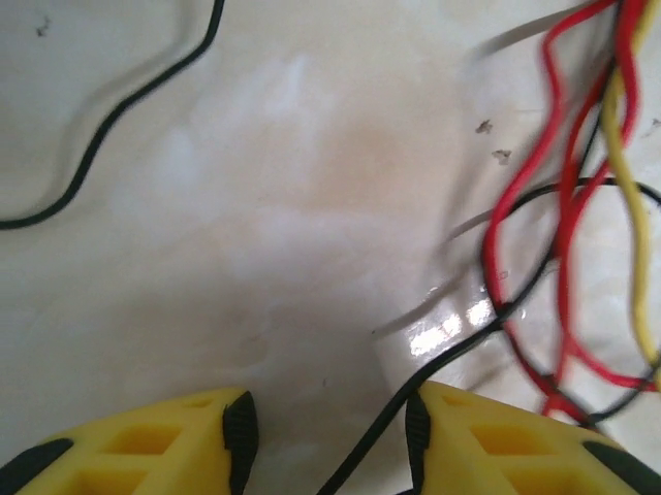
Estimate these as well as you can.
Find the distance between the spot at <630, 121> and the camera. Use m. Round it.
The depth is 0.10 meters.
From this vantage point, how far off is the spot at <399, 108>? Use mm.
About 90 millimeters from the camera.
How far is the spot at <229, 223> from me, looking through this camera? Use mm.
Looks like 84 millimeters.
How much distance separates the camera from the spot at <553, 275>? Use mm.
101 millimeters or so.
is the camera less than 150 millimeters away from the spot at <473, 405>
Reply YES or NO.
YES.
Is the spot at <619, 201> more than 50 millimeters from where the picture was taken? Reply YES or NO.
YES.
